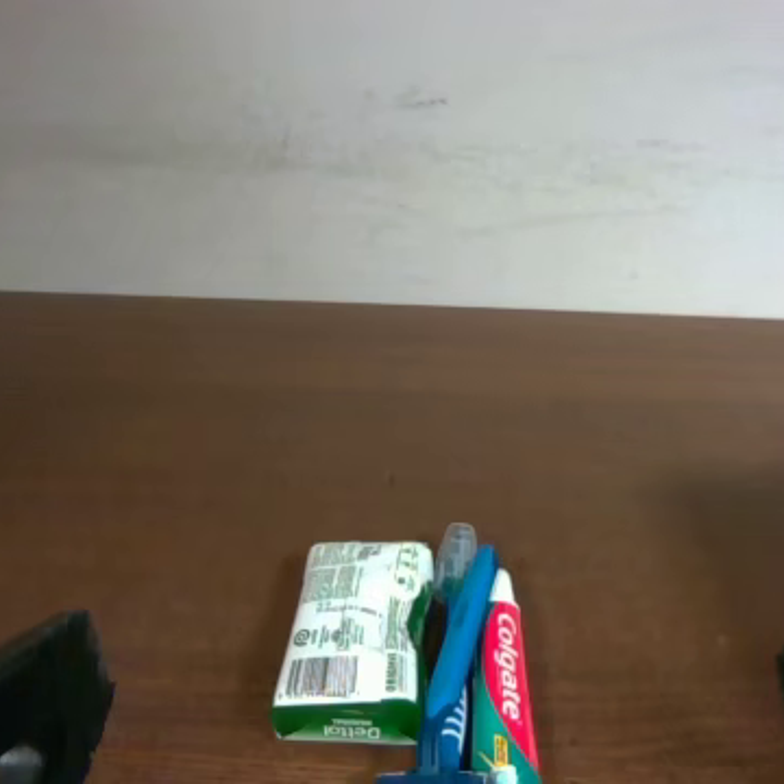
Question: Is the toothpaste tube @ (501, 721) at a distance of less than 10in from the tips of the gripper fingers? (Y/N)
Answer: Y.

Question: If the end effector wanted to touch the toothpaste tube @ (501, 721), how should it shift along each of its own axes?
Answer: Right 0.7in, then down 5.7in, then forward 4.1in.

